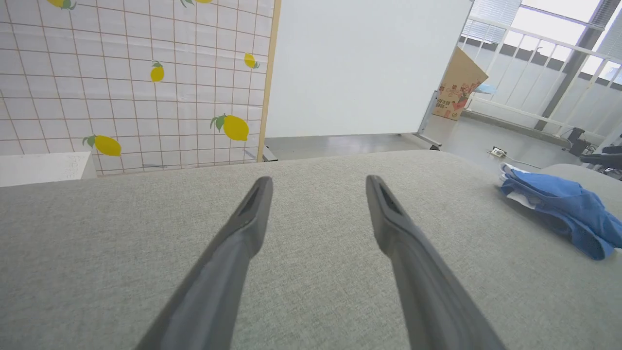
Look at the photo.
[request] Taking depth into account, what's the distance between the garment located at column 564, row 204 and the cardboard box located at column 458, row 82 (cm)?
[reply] About 254 cm.
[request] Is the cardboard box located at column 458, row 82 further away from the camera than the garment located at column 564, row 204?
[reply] Yes.
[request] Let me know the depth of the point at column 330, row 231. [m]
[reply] About 0.21 m.
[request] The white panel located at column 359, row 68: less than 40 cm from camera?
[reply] No.
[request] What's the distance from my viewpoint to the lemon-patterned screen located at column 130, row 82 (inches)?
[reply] About 22 in.
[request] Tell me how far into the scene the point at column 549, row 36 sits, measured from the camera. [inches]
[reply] About 100 in.
